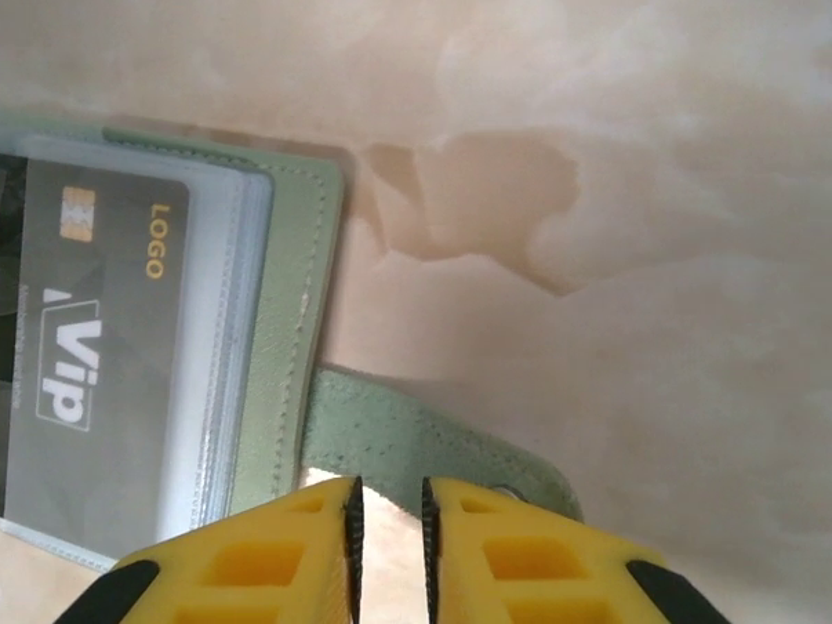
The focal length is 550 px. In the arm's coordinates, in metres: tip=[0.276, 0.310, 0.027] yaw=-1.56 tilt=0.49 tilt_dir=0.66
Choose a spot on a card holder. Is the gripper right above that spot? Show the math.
Card holder: at (293, 308)
Spot straight below the gripper: (413, 476)
Gap right in the picture ≈ -0.024 m
Gap up in the picture ≈ 0.033 m
Picture right, in the arm's axes = (cos(yaw), sin(yaw)) = (cos(-1.56), sin(-1.56)) = (0.011, -1.000)
Picture up, in the arm's axes = (-sin(yaw), cos(yaw)) = (1.000, 0.011)
Move = gap right × picture right + gap up × picture up = -0.024 × (0.011, -1.000) + 0.033 × (1.000, 0.011) = (0.033, 0.024) m
New position = tip + move = (0.276, 0.310) + (0.033, 0.024) = (0.309, 0.334) m
Distance to move = √(0.033² + 0.024²) = 0.041 m
Lined up (within 0.02 m)? 0.041 ≥ 0.02, so no
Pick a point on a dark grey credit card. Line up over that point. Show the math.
Dark grey credit card: at (80, 362)
Spot straight below the gripper: (413, 476)
Gap right in the picture ≈ -0.075 m
Gap up in the picture ≈ 0.020 m
Picture right, in the arm's axes = (cos(yaw), sin(yaw)) = (cos(-1.56), sin(-1.56)) = (0.011, -1.000)
Picture up, in the arm's axes = (-sin(yaw), cos(yaw)) = (1.000, 0.011)
Move = gap right × picture right + gap up × picture up = -0.075 × (0.011, -1.000) + 0.020 × (1.000, 0.011) = (0.019, 0.075) m
New position = tip + move = (0.276, 0.310) + (0.019, 0.075) = (0.295, 0.385) m
Distance to move = √(0.019² + 0.075²) = 0.077 m
Lined up already (within 0.02 m)? 0.077 ≥ 0.02, so no
